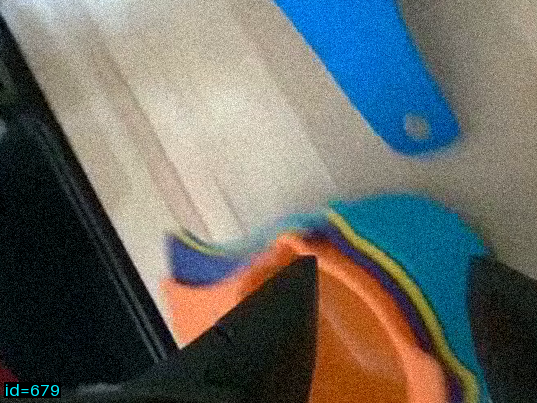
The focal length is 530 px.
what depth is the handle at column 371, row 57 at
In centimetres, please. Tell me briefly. Roughly 16.9 centimeters from the viewpoint.
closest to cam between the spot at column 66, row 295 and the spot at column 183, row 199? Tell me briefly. Closer: the spot at column 183, row 199
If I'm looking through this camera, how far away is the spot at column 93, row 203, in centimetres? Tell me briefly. 37.2 centimeters from the camera.
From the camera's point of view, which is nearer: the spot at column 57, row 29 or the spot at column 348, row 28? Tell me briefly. The closer one is the spot at column 348, row 28.
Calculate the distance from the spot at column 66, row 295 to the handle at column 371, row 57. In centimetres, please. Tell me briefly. Around 55.8 centimeters, point to point.
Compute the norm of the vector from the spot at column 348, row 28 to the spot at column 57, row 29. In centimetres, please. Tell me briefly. Roughly 24.2 centimeters in a straight line.
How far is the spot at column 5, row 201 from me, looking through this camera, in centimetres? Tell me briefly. I'd say 65.6 centimeters.
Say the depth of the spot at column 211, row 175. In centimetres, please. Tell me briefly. Maybe 27.5 centimeters.
